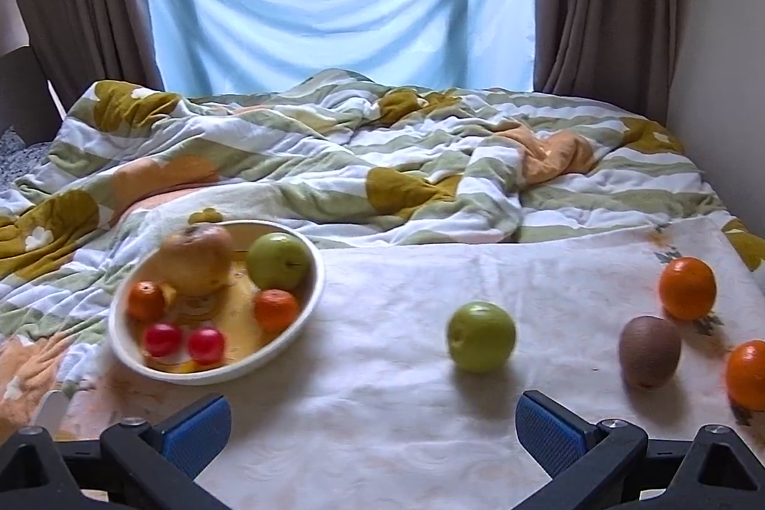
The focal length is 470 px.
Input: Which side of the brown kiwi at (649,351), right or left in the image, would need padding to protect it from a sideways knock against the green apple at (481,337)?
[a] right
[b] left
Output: b
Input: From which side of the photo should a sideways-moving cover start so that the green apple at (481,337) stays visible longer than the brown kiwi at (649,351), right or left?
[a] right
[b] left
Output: a
